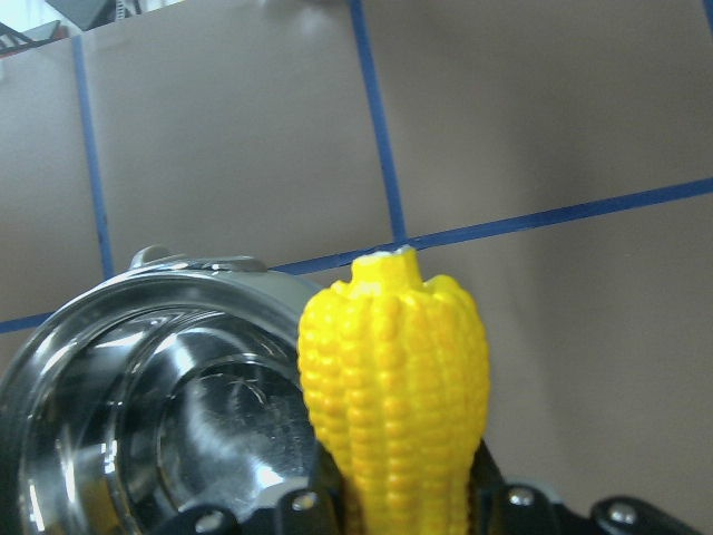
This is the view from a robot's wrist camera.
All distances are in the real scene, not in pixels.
Input: I want to know how far pixel (188, 498) is from pixel (420, 433). A rough figure will do. Tell me briefly.
Output: That's roughly 270 mm.
Input: I want to know how far pixel (595, 254) is from pixel (679, 475). A rough figure will do. Tell me briefly.
Output: That's roughly 155 mm.
Input: I want to know how far pixel (618, 394) is from pixel (383, 137). A rough figure will do. Tell me briefly.
Output: That's roughly 244 mm.
Input: Pixel (188, 498) vs pixel (420, 433): is the first one nearer the camera?
Output: No
